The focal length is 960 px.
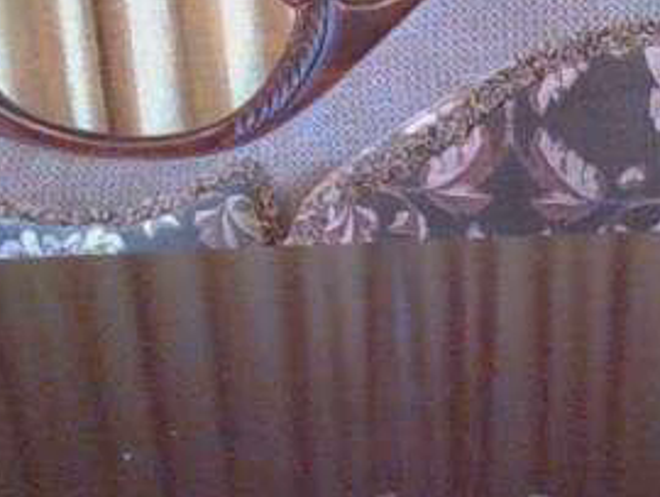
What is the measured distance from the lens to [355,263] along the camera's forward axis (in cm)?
44.8

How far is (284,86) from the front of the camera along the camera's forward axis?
166.9cm

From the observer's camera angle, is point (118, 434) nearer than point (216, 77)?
Yes

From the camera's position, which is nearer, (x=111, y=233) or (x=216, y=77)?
(x=111, y=233)

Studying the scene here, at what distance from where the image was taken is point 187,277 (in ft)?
1.446

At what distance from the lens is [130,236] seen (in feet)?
4.817

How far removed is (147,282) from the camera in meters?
0.441

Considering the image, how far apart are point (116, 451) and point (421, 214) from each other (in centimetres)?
112.8

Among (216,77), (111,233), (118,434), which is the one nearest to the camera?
(118,434)

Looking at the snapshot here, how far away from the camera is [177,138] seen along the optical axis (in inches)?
66.75

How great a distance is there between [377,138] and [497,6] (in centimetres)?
28.8

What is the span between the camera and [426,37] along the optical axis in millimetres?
1593

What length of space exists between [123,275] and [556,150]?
101.3 cm

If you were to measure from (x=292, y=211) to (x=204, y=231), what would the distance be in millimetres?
153

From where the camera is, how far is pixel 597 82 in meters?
1.352

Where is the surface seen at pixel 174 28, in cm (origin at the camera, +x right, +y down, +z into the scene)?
(-33.2, -47.7, 215.8)

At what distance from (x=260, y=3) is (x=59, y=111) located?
51.1 centimetres

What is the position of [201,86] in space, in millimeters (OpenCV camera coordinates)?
(-282, -359, 2209)

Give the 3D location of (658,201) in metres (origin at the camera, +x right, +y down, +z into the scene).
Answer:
(0.468, -0.066, 1.331)

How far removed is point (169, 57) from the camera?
85.61 inches

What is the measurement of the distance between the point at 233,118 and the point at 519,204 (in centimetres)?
56.6

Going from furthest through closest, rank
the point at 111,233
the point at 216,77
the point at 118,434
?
the point at 216,77, the point at 111,233, the point at 118,434
